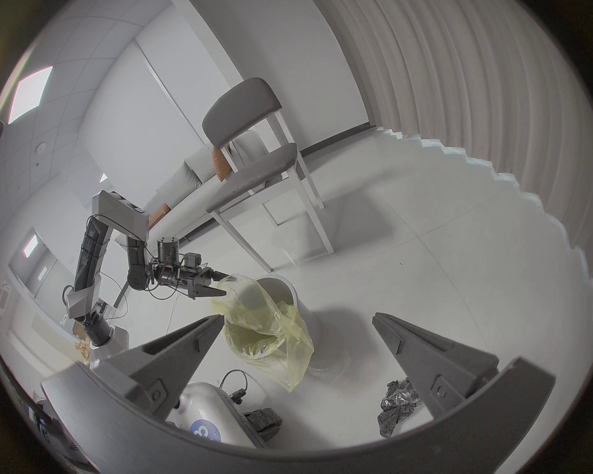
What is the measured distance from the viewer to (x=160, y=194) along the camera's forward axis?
1866mm

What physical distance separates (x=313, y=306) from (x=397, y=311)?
11.72 inches

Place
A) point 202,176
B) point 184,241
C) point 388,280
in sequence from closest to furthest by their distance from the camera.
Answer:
point 388,280
point 202,176
point 184,241

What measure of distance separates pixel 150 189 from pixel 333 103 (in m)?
2.970

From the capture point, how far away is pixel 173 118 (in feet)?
4.822

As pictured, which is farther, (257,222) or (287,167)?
(257,222)

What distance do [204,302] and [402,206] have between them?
1252mm

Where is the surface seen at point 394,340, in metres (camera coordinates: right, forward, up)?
(0.051, 0.065, -0.053)

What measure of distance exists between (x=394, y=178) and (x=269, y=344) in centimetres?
104.6

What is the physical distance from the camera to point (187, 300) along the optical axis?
0.989m

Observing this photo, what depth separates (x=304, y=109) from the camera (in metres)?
1.618

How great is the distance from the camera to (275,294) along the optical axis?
0.497m

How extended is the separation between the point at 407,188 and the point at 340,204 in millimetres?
398

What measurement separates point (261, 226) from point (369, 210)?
30.00 inches

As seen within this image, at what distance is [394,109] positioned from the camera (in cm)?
107.6

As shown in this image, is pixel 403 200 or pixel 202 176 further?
pixel 202 176

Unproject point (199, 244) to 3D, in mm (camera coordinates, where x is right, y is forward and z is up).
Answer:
(-1071, 1613, -82)

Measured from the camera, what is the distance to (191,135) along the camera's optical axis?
1.646 metres

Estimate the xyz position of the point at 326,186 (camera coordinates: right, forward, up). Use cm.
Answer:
(23.4, 114.2, 37.3)

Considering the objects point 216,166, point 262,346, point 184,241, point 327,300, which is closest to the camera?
point 262,346

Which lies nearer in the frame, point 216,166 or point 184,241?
point 216,166

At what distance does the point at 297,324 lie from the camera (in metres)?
0.307

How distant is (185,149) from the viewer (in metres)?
1.738
